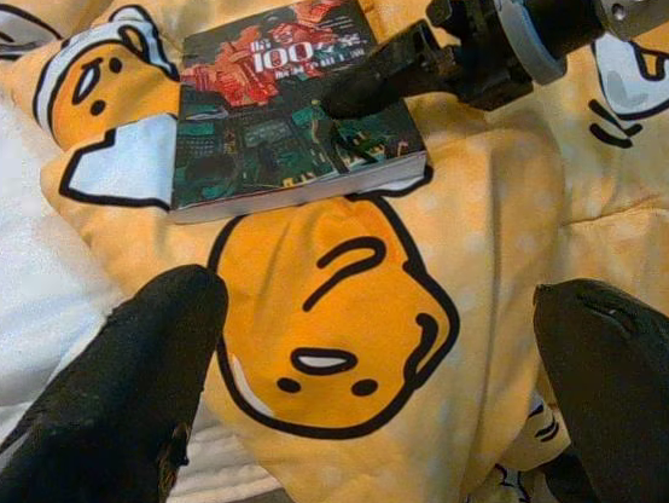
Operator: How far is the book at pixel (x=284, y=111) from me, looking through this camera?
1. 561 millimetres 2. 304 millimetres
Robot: 2
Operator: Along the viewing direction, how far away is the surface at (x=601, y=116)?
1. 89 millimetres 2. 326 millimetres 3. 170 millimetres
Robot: 2
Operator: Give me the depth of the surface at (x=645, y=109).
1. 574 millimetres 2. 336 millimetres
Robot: 2
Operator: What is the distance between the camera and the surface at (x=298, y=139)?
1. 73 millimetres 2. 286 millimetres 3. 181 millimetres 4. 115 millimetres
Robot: 2
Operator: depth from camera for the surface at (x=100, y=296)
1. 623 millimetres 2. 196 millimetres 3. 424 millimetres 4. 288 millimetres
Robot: 4
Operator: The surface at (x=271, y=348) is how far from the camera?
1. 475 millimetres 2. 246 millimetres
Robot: 2
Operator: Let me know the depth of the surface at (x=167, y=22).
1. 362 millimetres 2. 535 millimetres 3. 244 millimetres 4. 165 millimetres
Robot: 1
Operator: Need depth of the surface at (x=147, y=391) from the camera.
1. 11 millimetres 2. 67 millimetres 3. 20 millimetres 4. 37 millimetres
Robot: 2
